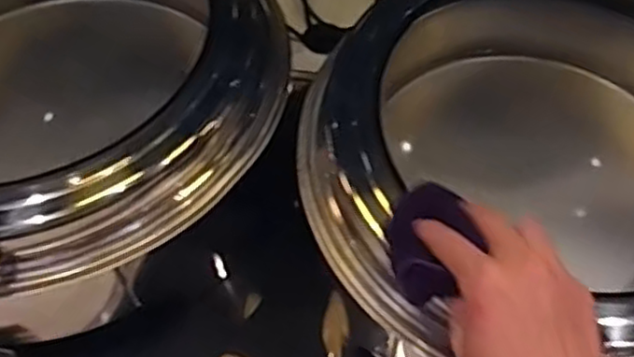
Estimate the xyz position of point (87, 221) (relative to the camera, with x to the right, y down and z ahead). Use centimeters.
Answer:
(-16.3, 2.9, 53.1)

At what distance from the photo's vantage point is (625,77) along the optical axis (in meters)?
0.660

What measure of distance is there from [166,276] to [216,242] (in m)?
0.051

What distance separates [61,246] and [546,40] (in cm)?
47.3

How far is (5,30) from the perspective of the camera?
2.453 feet

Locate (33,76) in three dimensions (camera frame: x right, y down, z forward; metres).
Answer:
(-0.278, -0.103, 0.725)

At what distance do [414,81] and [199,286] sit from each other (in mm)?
287

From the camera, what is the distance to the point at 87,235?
53.6cm

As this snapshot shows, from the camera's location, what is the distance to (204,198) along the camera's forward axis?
576mm

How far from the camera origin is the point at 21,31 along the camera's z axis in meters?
0.742

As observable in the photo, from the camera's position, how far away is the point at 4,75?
2.389 feet

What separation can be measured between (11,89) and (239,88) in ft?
0.902

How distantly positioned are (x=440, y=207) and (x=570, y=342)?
118mm

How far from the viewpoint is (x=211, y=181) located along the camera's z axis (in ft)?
1.886

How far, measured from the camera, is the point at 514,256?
0.367 m

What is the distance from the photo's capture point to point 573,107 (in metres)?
0.783

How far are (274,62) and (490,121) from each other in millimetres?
301

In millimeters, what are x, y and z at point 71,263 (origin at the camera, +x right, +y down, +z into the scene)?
(-176, 60, 541)
